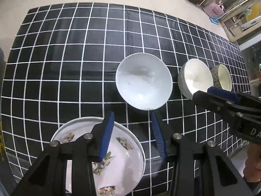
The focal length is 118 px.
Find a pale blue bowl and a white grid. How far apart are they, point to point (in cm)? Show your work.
Pale blue bowl: pixel (143, 81), depth ≈ 27.6 cm
White grid: pixel (72, 69), depth ≈ 24.9 cm
Gap in the image plane ≈ 16.9 cm
Depth gap = 27.6 - 24.9 = 2.7 cm
Total distance = sqrt(gap in the image plane^2 + depth gap^2) = sqrt(16.9^2 + 2.7^2) = 17.1 cm
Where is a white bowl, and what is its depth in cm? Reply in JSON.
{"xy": [195, 78], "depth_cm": 32.6}
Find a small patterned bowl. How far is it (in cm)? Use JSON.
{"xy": [224, 78], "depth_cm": 34.7}
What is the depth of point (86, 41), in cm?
27.4
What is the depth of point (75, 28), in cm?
27.4
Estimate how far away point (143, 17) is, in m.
0.344
